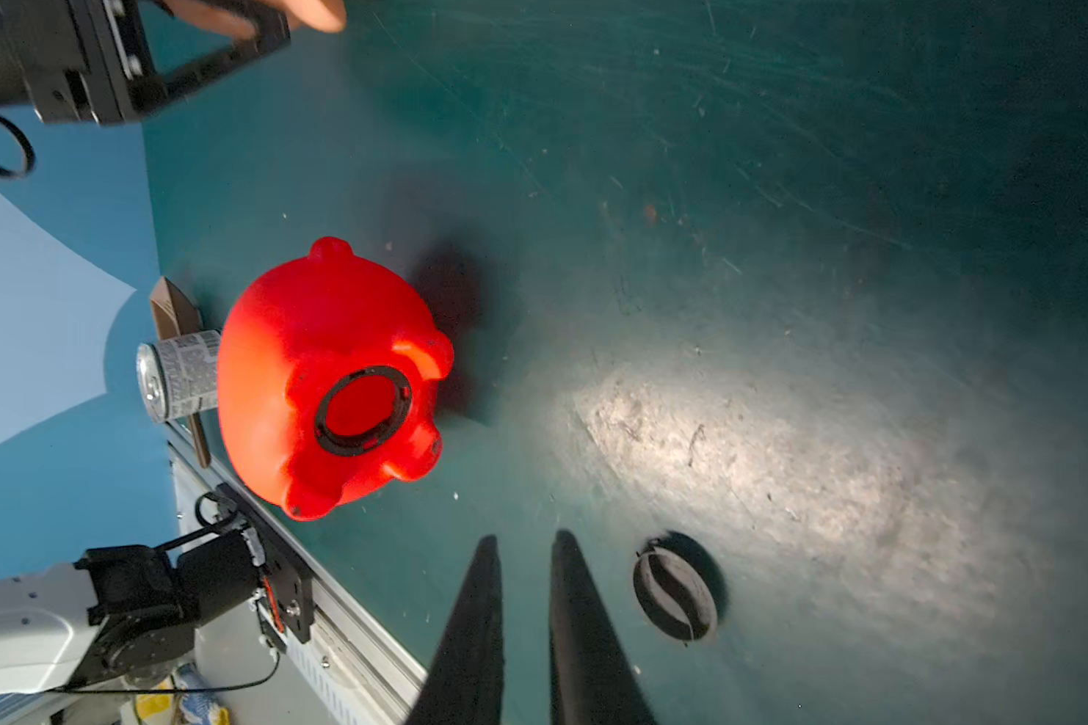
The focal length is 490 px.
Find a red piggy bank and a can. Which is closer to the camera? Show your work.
Red piggy bank: at (335, 351), depth ≈ 20.4 cm
Can: at (178, 360), depth ≈ 46.1 cm
Comparison: 20.4 < 46.1
Closer: red piggy bank
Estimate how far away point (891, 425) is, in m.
0.144
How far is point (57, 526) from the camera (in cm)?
63.1
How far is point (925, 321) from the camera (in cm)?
13.6
